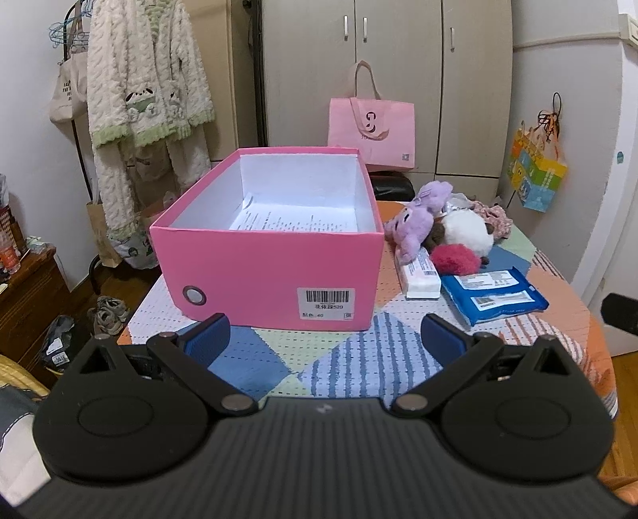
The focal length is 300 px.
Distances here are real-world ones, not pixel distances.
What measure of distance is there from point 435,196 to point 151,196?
55.10 inches

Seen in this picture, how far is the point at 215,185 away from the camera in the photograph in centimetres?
38.3

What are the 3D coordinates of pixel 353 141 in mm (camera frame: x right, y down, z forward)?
(108, -371, 1001)

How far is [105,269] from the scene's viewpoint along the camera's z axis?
1305 mm

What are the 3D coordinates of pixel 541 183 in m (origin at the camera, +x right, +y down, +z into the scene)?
(0.708, -0.204, 0.756)

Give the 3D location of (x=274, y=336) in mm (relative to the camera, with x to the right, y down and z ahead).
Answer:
(-46, 86, 276)

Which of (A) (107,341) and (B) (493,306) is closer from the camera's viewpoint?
(A) (107,341)

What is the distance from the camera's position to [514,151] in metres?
0.900

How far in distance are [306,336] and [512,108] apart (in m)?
1.330

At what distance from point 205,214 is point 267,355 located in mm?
198

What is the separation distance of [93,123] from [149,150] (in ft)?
1.728

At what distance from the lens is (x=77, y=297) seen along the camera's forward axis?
1.115 metres

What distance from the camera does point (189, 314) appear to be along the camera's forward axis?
288 mm

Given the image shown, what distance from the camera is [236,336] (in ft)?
0.899

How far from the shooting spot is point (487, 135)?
1.081m

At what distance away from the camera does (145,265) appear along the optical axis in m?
1.183

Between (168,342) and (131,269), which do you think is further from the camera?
(131,269)

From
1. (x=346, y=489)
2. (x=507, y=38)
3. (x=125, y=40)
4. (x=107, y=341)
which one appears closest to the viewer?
(x=346, y=489)

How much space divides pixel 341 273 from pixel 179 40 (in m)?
1.142

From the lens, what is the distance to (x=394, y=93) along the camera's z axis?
101.6cm

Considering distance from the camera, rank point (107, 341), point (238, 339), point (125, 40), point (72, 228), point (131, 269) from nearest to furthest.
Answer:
point (107, 341) → point (238, 339) → point (125, 40) → point (72, 228) → point (131, 269)

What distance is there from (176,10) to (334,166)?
1.011 metres

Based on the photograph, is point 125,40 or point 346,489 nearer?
point 346,489
